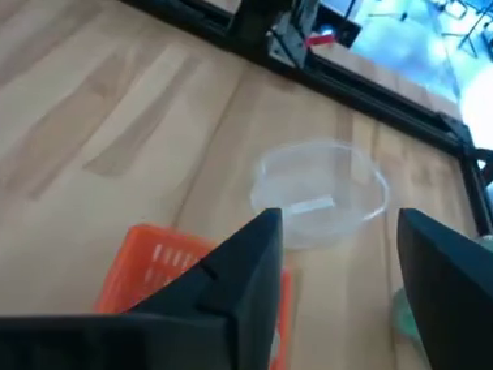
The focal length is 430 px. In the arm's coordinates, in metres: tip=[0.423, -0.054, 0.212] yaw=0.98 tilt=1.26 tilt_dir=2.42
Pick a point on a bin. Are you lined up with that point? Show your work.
Bin: at (154, 258)
Spot straight below the gripper: below the picture
Offset right in the picture ≈ -0.047 m
Offset up in the picture ≈ 0.103 m
Picture right, in the arm's axes = (cos(yaw), sin(yaw)) = (cos(0.98), sin(0.98)) = (0.557, 0.830)
Picture up, in the arm's axes = (-sin(yaw), cos(yaw)) = (-0.830, 0.557)
Move = offset right × picture right + offset up × picture up = -0.047 × (0.557, 0.830) + 0.103 × (-0.830, 0.557) = (-0.112, 0.018) m
Goal = tip + move = (0.423, -0.054) + (-0.112, 0.018) = (0.311, -0.036) m
Length of the move = √((-0.112)² + 0.018²) = 0.113 m
Lined up (within 0.02 m)? 0.113 ≥ 0.02, so no
